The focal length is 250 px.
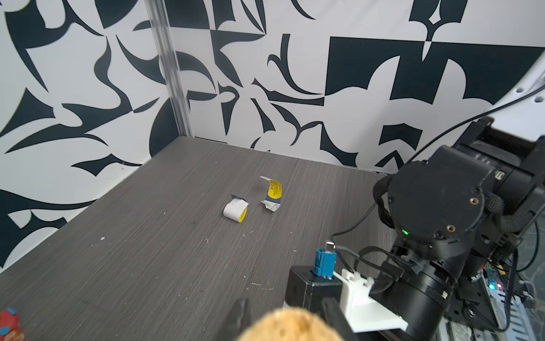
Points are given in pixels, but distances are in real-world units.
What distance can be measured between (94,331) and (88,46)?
52.9cm

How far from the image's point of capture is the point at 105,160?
24.77 inches

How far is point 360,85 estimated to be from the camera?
61.7cm

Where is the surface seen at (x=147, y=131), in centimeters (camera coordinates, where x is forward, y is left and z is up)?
(73.6, 36.4, 10.8)

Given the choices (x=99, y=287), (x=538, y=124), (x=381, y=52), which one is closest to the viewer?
(x=538, y=124)

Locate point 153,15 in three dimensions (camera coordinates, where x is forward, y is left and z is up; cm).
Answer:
(68.2, 31.9, 39.1)

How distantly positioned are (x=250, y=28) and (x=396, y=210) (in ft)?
2.002

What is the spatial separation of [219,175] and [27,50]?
419mm

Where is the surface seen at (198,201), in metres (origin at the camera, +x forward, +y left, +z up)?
(0.584, 0.172, -0.070)

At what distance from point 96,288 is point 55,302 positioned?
0.058 meters

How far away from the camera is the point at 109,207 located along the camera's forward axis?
576 millimetres

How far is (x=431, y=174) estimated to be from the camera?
16.5 centimetres

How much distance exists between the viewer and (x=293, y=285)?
176 millimetres

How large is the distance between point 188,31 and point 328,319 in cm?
78.1

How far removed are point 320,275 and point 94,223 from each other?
0.552 metres

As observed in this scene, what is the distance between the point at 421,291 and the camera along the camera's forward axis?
190 mm

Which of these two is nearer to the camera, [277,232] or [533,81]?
[533,81]

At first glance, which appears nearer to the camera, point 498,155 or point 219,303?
point 498,155

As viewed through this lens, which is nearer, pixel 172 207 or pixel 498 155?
pixel 498 155

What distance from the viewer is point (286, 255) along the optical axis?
0.461 metres

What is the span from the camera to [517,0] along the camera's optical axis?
443mm

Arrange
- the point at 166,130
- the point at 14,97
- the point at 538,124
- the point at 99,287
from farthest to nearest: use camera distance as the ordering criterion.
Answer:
the point at 166,130, the point at 14,97, the point at 99,287, the point at 538,124

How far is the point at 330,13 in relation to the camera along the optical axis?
0.558 meters
